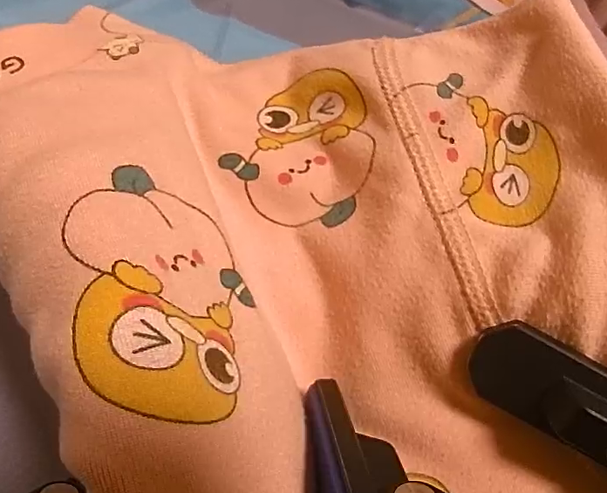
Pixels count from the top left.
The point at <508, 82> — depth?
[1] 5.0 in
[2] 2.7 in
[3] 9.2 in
[1]

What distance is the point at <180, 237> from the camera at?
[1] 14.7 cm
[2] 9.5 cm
[2]

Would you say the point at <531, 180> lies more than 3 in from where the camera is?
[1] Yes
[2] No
[1]

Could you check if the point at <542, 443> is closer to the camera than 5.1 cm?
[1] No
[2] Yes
[1]

